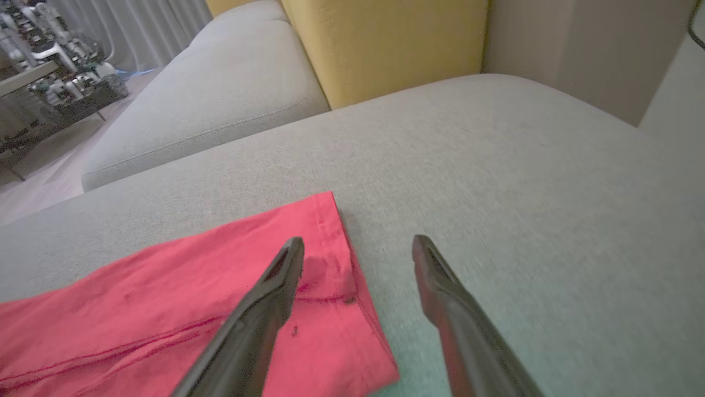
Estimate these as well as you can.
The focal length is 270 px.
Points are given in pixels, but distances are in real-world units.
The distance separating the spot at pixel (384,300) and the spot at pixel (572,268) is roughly 12.2 cm.
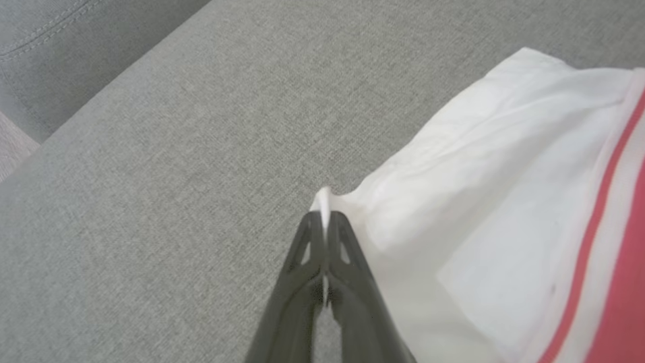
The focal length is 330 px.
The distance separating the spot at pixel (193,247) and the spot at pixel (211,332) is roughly 3.6 cm.
